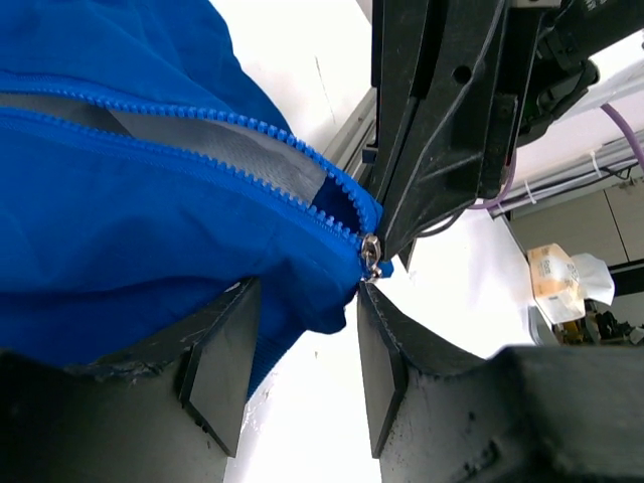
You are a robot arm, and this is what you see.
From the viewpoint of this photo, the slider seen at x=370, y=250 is 14.4 cm away.
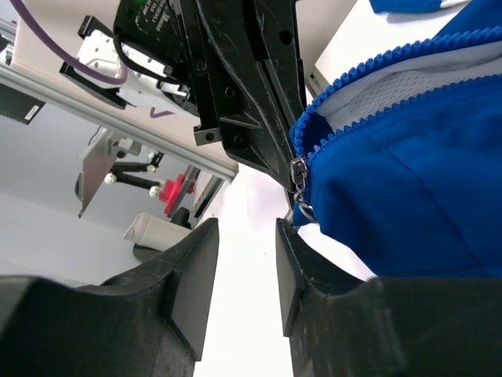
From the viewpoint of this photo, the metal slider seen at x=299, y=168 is 12.6 cm away.
